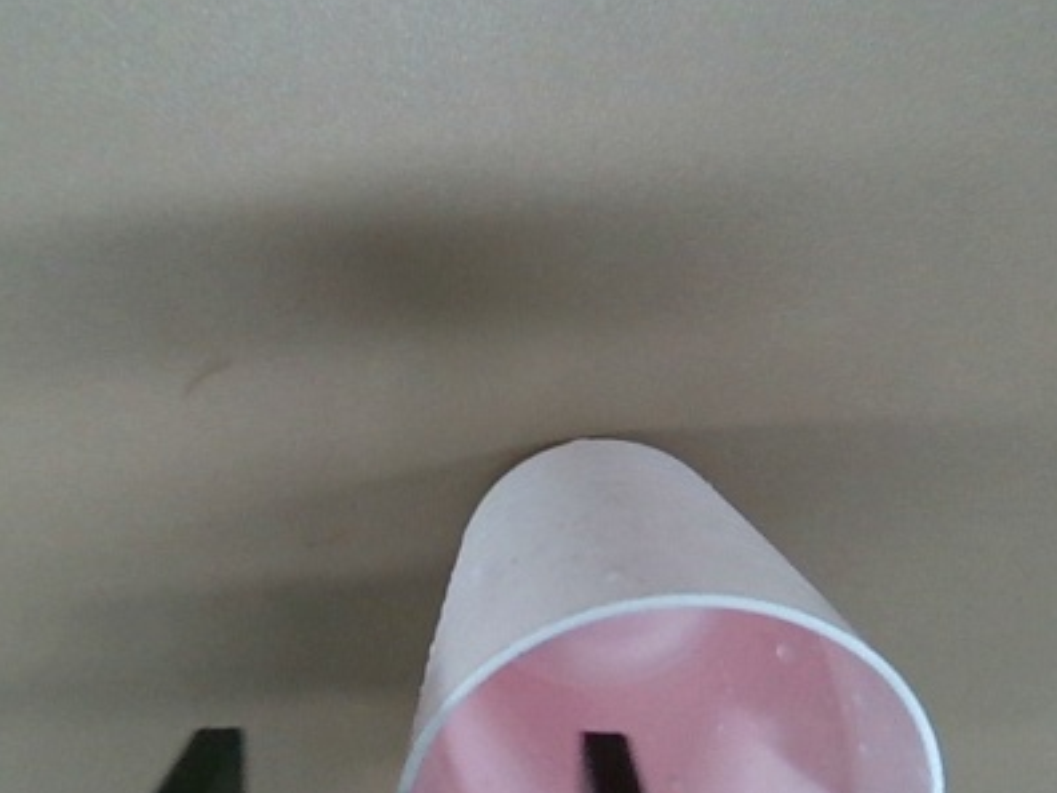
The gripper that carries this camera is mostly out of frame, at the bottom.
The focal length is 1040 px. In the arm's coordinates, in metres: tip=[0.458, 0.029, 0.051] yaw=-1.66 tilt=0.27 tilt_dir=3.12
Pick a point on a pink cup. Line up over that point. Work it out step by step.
Pink cup: at (617, 604)
Going straight down, the gripper lands at: (420, 598)
Gap right in the image ≈ 0.029 m
Gap up in the image ≈ 0.048 m
Image right, in the arm's axes = (cos(yaw), sin(yaw)) = (cos(-1.66), sin(-1.66)) = (-0.089, -0.996)
Image up, in the arm's axes = (-sin(yaw), cos(yaw)) = (0.996, -0.089)
Move = gap right × image right + gap up × image up = 0.029 × (-0.089, -0.996) + 0.048 × (0.996, -0.089) = (0.045, -0.033) m
New position = tip + move = (0.458, 0.029) + (0.045, -0.033) = (0.503, -0.004) m
Length of the move = √(0.045² + (-0.033)²) = 0.056 m
Lined up before moving (within 0.02 m)? 0.056 ≥ 0.02, so no
